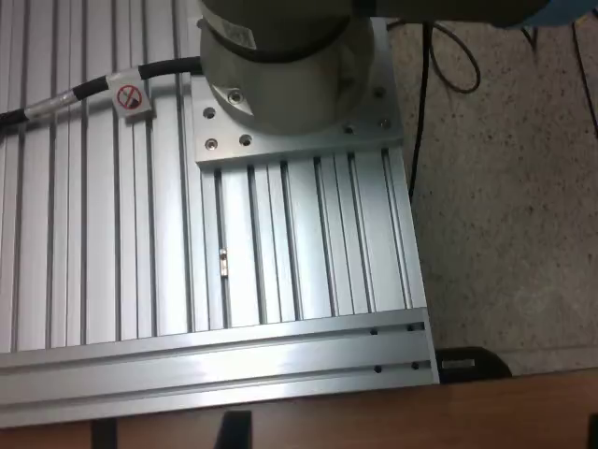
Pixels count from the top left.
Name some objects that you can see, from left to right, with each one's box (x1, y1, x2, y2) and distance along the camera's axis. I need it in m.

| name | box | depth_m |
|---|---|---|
| black cable | [0, 56, 203, 129] | 0.517 |
| black cable | [387, 20, 481, 94] | 1.416 |
| black plastic object | [435, 347, 512, 384] | 0.796 |
| black cable | [520, 27, 538, 53] | 1.369 |

